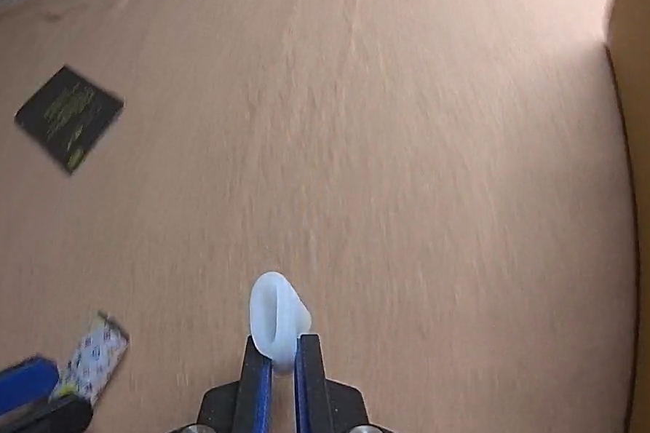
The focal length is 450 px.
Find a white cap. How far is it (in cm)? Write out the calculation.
Position in the image: (274, 319)
Opposite edges: (251, 337), (303, 303)
Size in pixels = √((303 - 251)² + (337 - 303)²) = 62 px
Real size ≈ 1.7 cm
Depth = focal length × real size / size in pixels = 450 × 1.7 / 62 = 12.3 cm
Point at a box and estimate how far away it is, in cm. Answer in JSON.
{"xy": [644, 165], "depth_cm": 11.6}
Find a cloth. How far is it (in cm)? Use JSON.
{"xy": [353, 92], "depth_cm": 18.2}
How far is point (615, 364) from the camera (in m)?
0.113
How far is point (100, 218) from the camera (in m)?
0.204
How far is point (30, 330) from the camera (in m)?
0.195
